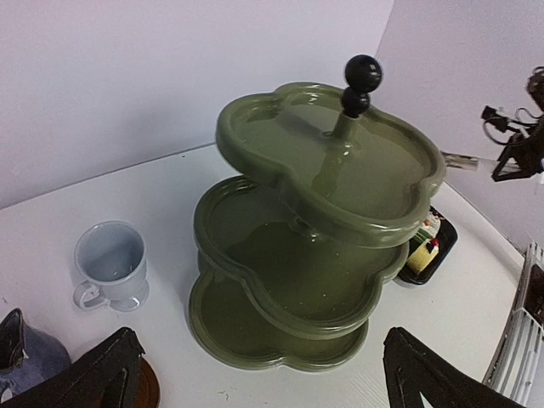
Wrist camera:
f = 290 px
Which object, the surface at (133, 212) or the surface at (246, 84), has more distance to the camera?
The surface at (246, 84).

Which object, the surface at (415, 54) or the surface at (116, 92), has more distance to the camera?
The surface at (415, 54).

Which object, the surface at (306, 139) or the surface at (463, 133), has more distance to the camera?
The surface at (463, 133).

